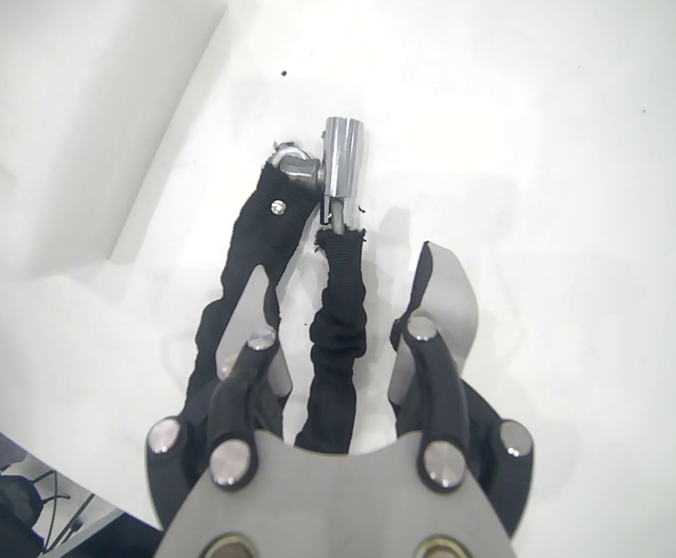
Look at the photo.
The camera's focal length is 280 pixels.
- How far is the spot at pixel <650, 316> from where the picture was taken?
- 5.8 in
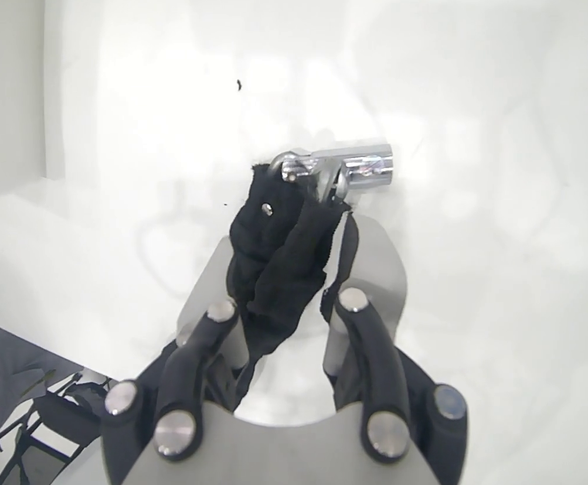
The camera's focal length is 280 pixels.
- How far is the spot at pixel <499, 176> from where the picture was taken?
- 5.1 in
